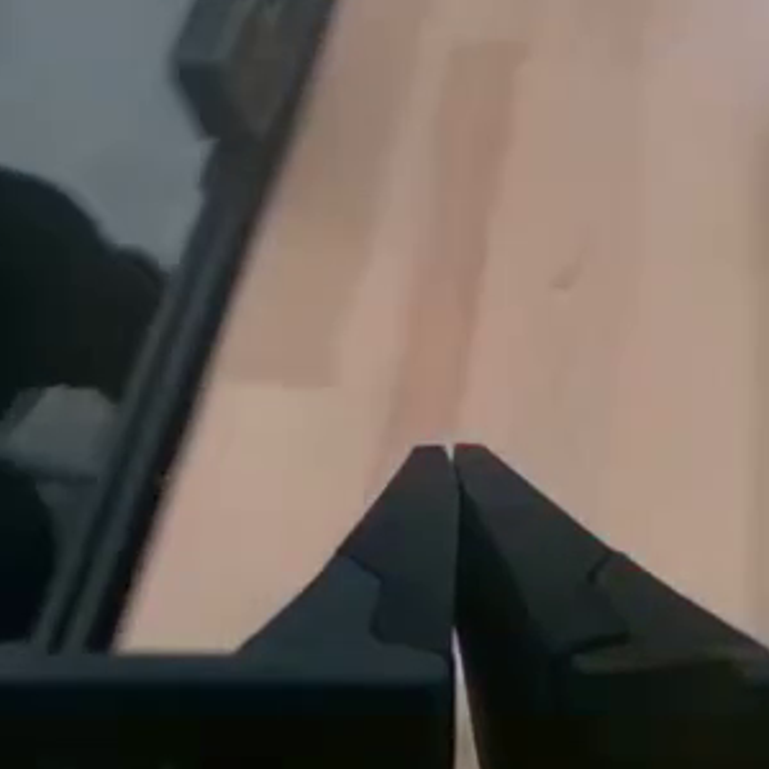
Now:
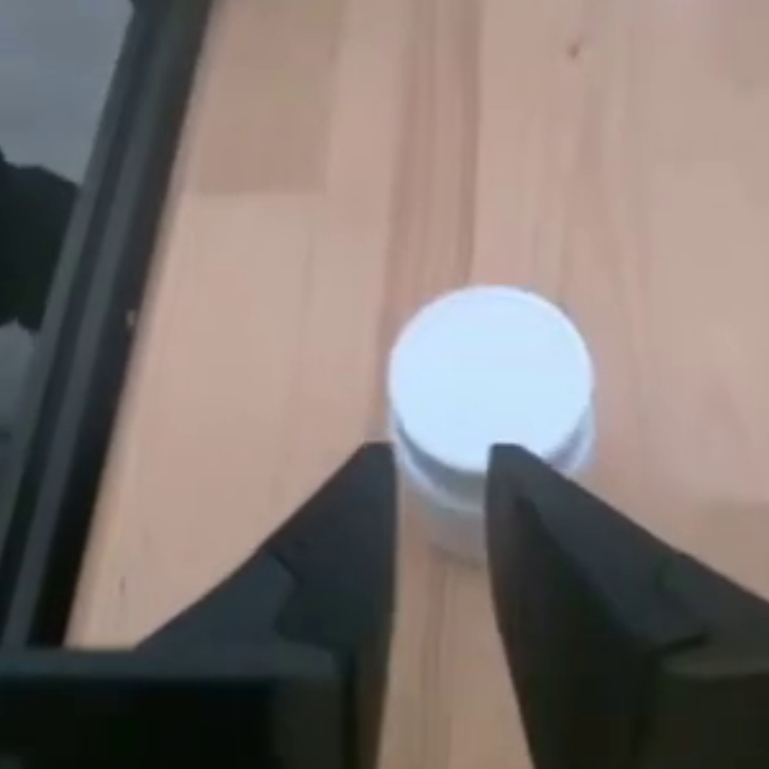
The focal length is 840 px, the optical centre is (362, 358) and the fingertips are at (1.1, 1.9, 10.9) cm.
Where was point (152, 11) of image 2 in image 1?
[215, 202]
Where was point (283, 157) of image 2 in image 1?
[306, 357]
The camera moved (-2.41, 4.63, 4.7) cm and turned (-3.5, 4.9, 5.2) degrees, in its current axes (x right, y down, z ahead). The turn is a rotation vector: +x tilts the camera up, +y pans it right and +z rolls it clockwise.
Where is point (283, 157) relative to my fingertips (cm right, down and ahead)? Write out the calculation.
Match in image 1: (306, 357)
Lens distortion: small
With the camera's turn undone = (306, 357) rotated by (3.5, -4.9, -5.2) degrees = (231, 314)
Shift in y = 314 - 157 = 157 px
Pixels from centre = 314 - 358 = -44 px
Depth = (focal length · move down - pixels from centre · move ahead) / shift = (840 · 4.63 - (-44) · 4.7) / 157 = (3889.2 - (-206.8)) / 157 = 4096 / 157 = 26.1 cm
Right of the camera = (x - centre x) · depth / focal length = (283 - 362) · 26.1 / 840 = -2.5 cm
Down from the camera = (y - centre y) · depth / focal length = (157 - 358) · 26.1 / 840 = -6.2 cm
From the fingertips = (right, down, depth) - fingertips = (-2.5, -6.2, 26.1) - (1.1, 1.9, 10.9) = (-3.6, -8.1, 15.2) cm
Between the fingers? no
